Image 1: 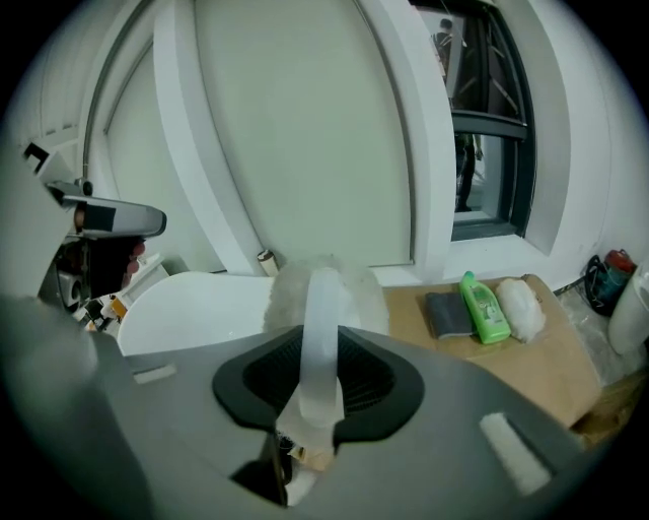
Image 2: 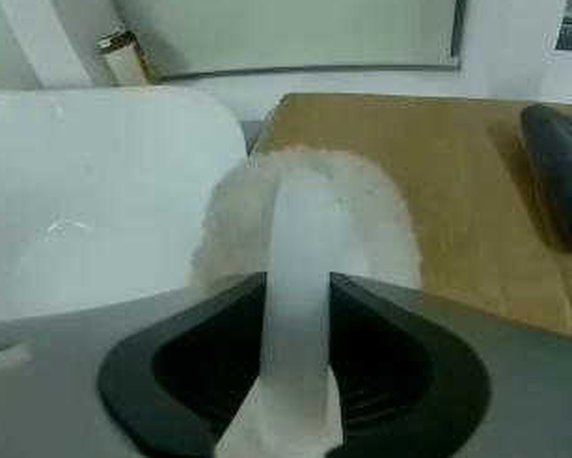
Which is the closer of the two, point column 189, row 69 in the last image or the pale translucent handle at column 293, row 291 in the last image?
pale translucent handle at column 293, row 291 in the last image

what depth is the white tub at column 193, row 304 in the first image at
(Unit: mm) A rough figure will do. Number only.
873

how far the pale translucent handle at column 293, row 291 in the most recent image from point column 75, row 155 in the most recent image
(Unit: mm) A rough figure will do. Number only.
779

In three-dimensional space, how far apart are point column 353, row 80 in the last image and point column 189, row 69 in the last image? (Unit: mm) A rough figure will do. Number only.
422

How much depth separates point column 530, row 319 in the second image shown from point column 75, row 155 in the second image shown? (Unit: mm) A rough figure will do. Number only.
478

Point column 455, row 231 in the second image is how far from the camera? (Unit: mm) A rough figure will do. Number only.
187

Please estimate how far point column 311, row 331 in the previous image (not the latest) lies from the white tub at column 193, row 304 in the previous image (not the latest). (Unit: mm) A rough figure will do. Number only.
1260

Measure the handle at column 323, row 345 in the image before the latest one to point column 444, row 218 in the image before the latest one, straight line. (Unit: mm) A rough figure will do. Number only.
566

